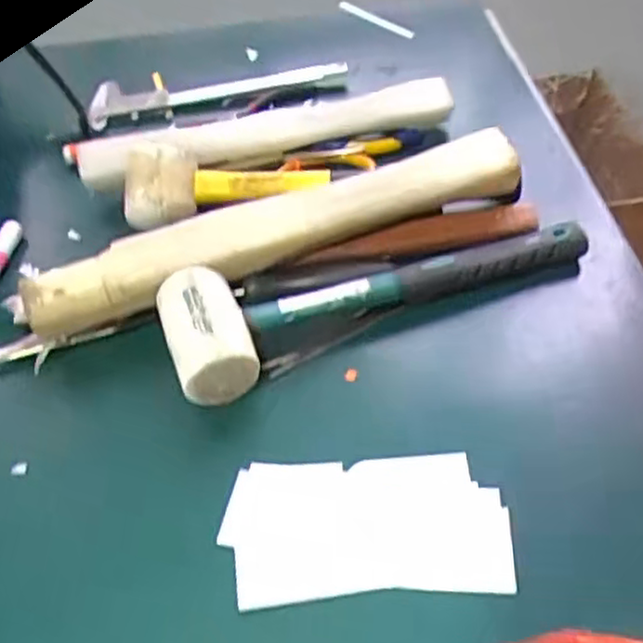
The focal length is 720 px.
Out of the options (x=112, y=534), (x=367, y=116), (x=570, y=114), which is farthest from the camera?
(x=570, y=114)

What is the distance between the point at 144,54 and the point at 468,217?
442 mm

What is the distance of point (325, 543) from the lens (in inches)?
25.42

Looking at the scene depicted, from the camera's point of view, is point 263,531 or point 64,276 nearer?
point 64,276

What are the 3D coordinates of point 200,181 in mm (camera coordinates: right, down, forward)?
(-87, -101, 518)

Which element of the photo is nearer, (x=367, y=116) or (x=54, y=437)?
(x=54, y=437)

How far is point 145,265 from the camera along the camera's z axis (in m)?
0.450

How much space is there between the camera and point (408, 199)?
473 mm

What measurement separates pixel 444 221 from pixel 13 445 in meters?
0.310

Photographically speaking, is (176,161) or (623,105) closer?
(176,161)

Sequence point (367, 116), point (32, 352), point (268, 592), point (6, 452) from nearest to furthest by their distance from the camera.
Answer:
point (6, 452), point (32, 352), point (367, 116), point (268, 592)

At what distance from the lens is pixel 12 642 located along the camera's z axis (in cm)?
34.2

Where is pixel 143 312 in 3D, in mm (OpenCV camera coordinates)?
(-116, -6, 467)

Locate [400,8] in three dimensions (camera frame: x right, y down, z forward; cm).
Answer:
(7.4, -29.5, 67.6)

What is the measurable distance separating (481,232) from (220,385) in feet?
0.693

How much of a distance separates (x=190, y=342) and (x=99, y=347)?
9.0cm

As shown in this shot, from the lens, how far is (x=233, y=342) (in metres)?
0.417

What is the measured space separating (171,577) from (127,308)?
174 millimetres

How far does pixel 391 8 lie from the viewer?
68.2 cm

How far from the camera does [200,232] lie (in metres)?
0.458

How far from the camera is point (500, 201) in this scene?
20.28 inches

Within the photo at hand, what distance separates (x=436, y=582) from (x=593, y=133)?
0.998m

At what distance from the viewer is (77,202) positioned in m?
0.623
